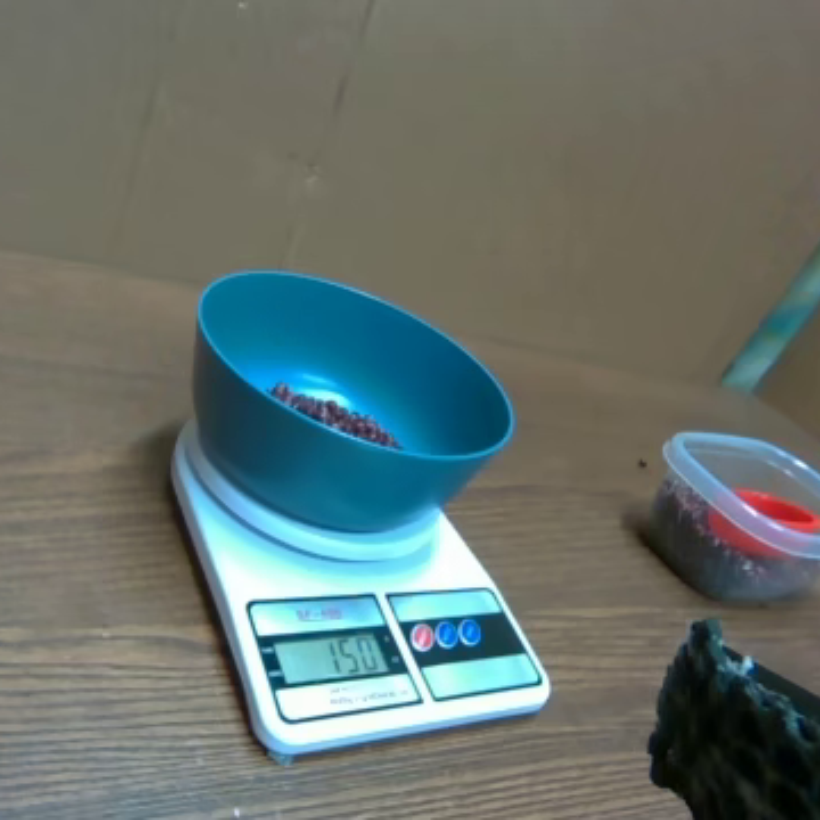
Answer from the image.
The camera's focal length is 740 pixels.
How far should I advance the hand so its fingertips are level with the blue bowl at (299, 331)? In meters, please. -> I'd say 0.346 m.
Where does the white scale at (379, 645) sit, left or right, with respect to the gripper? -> Right, judging by the image.
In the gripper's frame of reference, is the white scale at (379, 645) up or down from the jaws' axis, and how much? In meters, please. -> The gripper should go 0.165 m down.
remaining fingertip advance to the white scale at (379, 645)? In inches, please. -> Roughly 7.0 in ahead of the tips.
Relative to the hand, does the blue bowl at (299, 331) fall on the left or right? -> left
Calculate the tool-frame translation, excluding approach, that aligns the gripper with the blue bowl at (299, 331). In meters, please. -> It's 0.015 m left and 0.078 m down.
